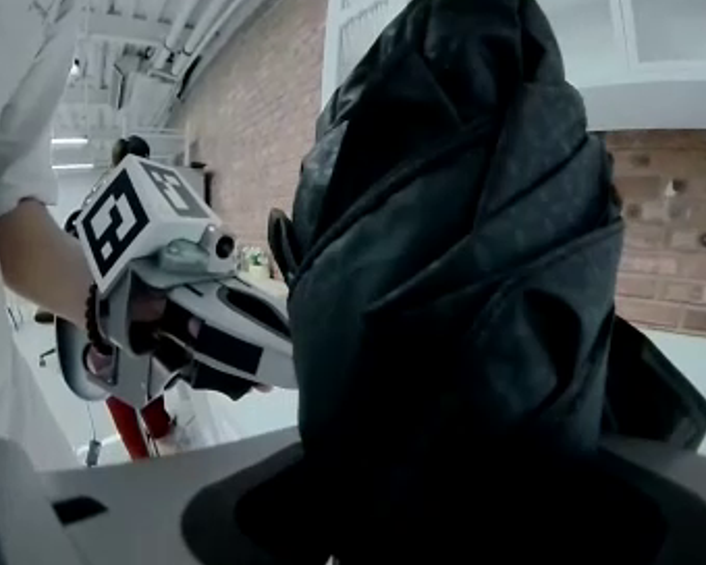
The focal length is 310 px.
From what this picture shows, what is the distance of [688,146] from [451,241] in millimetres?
797

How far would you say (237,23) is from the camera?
2007 mm

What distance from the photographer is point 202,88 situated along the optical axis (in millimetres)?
2602

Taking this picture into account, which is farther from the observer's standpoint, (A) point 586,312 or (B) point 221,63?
(B) point 221,63

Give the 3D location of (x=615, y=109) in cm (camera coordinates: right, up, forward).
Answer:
(43.1, 30.7, 36.5)

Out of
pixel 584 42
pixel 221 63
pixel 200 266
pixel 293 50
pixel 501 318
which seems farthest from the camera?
pixel 221 63

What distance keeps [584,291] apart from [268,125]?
194.0cm

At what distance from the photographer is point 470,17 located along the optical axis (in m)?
0.07

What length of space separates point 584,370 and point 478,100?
74 mm

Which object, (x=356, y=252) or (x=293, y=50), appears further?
(x=293, y=50)

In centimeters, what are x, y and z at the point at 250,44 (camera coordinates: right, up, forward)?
(-78.1, 155.5, 184.8)

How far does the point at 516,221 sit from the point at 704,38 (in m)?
0.80

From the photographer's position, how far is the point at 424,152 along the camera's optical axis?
0.234ft

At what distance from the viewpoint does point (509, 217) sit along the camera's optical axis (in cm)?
6.2

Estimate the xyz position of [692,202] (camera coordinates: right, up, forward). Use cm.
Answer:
(70.6, 17.3, 39.9)

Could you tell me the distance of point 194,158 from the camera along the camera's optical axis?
9.345 ft

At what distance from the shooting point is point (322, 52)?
127.6cm

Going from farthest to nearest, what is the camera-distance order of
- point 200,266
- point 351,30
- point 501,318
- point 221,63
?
point 221,63 > point 351,30 > point 200,266 > point 501,318

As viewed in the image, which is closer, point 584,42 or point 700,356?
point 700,356

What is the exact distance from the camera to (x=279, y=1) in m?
1.55

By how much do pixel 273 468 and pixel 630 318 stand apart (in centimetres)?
81.5

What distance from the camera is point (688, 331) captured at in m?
0.44

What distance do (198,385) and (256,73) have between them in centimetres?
211.2
